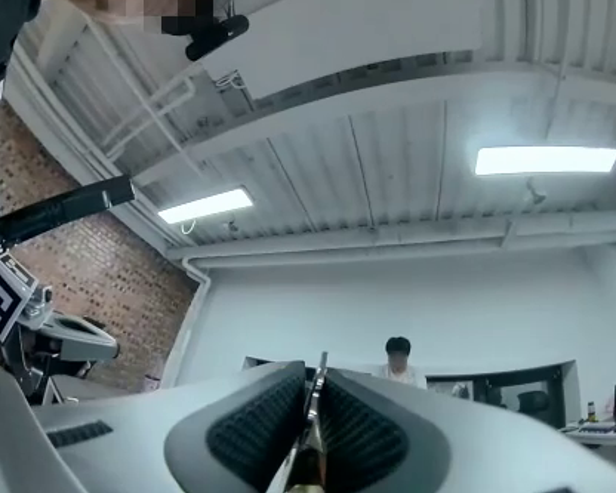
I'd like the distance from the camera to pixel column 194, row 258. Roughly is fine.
9 feet
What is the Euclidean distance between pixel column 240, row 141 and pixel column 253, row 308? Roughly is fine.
6 feet
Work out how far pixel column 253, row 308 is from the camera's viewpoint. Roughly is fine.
9 feet
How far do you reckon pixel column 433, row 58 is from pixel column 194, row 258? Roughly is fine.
10 feet
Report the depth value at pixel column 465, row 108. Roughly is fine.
4 feet
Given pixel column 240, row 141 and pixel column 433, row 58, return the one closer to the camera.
pixel column 433, row 58
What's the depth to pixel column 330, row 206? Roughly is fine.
8 feet
